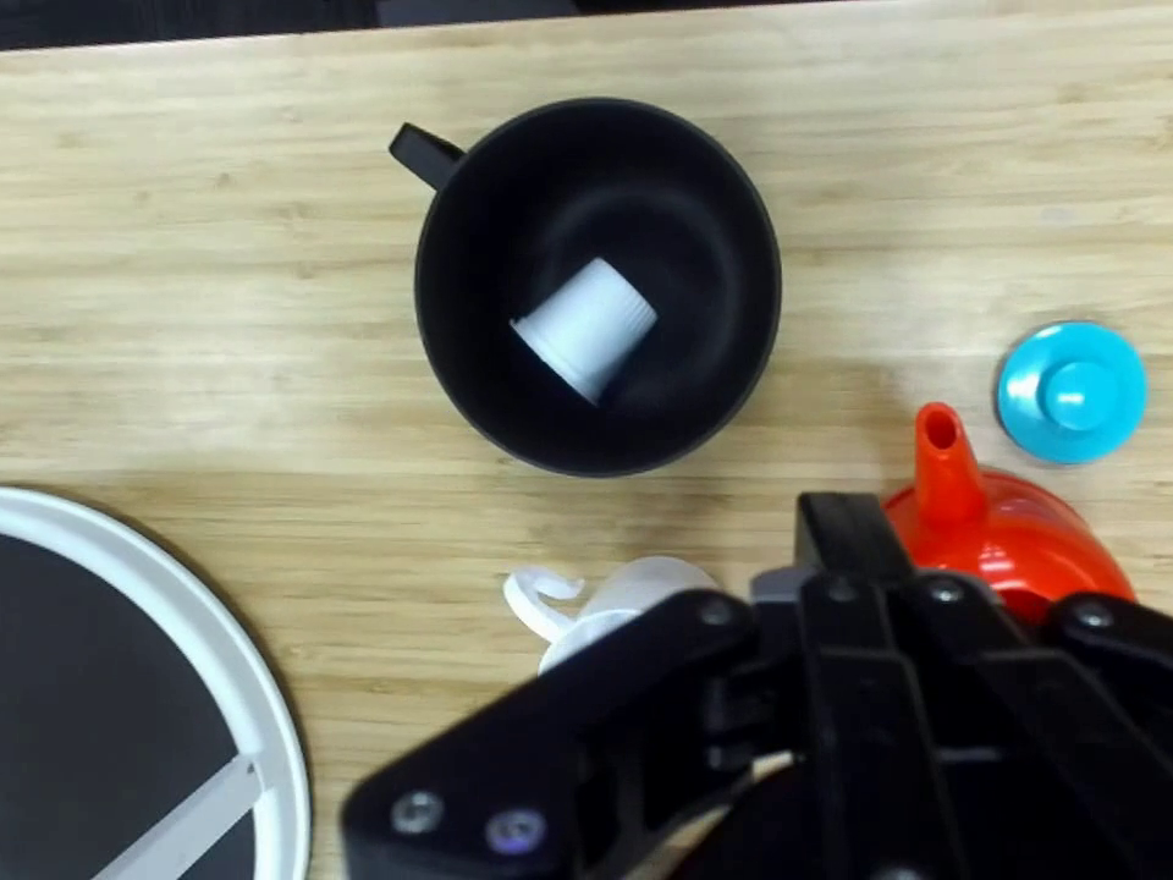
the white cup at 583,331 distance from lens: 35.4 cm
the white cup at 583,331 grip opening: 4.6 cm
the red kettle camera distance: 31.8 cm
